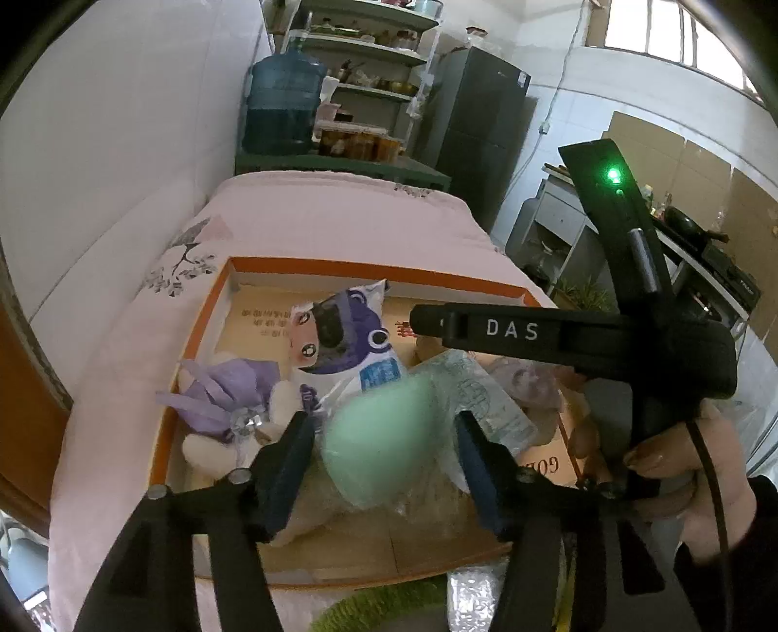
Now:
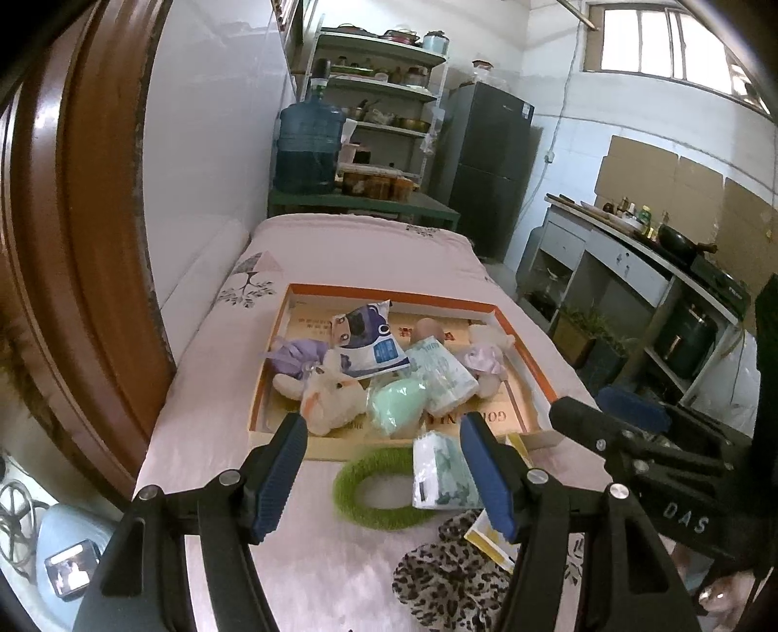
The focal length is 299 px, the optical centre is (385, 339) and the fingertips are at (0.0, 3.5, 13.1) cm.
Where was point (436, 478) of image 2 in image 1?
out of view
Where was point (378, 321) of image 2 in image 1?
[367, 320]
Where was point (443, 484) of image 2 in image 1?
out of view
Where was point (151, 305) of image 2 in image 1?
[18, 317]
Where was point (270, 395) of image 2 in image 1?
[183, 469]
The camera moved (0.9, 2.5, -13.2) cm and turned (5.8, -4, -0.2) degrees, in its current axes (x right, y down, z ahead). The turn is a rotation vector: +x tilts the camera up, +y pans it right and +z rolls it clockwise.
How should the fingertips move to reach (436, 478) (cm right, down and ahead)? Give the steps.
Match in image 1: out of view, so can't triangulate
Depth by eye: about 17.3 cm
Right of the camera: about 3.2 cm
Down from the camera: about 8.8 cm
From the fingertips = (right, down, depth) - fingertips = (3.2, 8.8, 17.3) - (0.0, 3.5, 13.1) = (3.2, 5.3, 4.2) cm
Is that point where the fingertips would close? no
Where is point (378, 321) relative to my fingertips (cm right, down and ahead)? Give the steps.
Match in image 1: (367, 320)
Lens distortion: small
Without the rotation = (367, 320) rotated by (-5.8, 4, 0.2) degrees = (388, 350)
Parallax in y = 350 - 321 = 29 px
Pixels from centre = 350 - 339 = 11 px
Depth = (focal length * move down - pixels from centre * move ahead) / parallax = (299 * 2.5 - 11 * (-13.2)) / 29 = (747.5 - (-145.2)) / 29 = 892.7 / 29 = 30.8 cm
Right of the camera = (x - centre x) * depth / focal length = (378 - 385) * 30.8 / 299 = -0.7 cm
Down from the camera = (y - centre y) * depth / focal length = (321 - 339) * 30.8 / 299 = -1.9 cm
From the fingertips = (right, down, depth) - fingertips = (-0.7, -1.9, 30.8) - (0.0, 3.5, 13.1) = (-0.7, -5.4, 17.7) cm
Is that point where the fingertips would close? no
